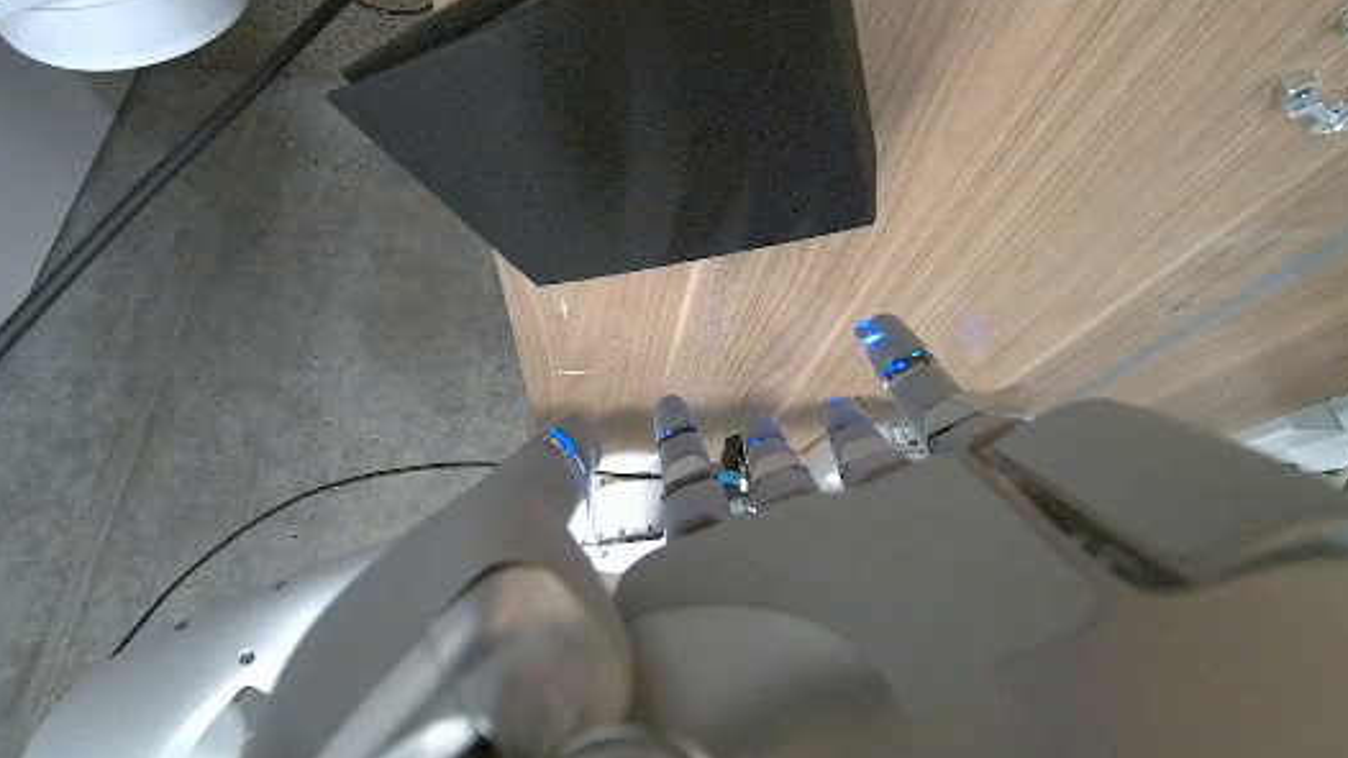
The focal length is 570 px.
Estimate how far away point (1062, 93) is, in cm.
22.7
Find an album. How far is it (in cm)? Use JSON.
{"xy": [626, 108], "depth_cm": 19.1}
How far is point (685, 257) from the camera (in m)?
0.261
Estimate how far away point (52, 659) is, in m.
0.748
